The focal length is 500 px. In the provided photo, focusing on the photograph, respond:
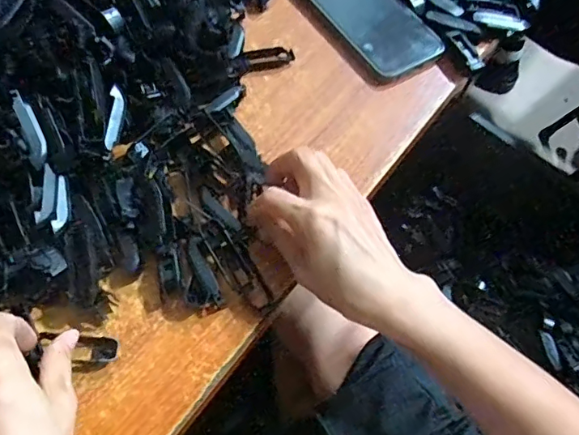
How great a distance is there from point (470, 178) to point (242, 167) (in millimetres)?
585

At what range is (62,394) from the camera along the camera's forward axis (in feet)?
0.89

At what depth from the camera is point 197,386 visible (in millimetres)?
319

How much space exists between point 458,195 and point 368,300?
0.60 m

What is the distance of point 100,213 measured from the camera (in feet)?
1.11

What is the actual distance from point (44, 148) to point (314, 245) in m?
0.19

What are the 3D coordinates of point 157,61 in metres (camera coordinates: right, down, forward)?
(-0.105, -0.124, 0.388)

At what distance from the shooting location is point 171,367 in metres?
0.32

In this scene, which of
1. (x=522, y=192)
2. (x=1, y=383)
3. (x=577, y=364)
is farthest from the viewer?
(x=522, y=192)

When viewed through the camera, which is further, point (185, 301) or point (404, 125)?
point (404, 125)

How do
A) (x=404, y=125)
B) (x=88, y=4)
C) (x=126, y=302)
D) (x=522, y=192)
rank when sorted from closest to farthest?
(x=126, y=302) → (x=88, y=4) → (x=404, y=125) → (x=522, y=192)

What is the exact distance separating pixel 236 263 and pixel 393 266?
0.357 feet

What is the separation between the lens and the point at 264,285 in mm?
349

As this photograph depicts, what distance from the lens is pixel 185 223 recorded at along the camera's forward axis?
0.36m

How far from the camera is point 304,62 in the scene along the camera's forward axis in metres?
0.46

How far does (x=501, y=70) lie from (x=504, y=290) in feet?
2.02

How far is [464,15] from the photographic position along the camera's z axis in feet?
1.56

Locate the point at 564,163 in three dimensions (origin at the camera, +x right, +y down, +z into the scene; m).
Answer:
(0.641, -0.127, 1.166)

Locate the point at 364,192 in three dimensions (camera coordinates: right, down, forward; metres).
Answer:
(0.059, -0.020, 0.397)

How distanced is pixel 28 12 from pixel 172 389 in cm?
29.1

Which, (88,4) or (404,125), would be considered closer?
(88,4)

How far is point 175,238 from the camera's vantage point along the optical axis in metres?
0.35

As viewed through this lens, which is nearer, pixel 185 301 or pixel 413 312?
pixel 413 312
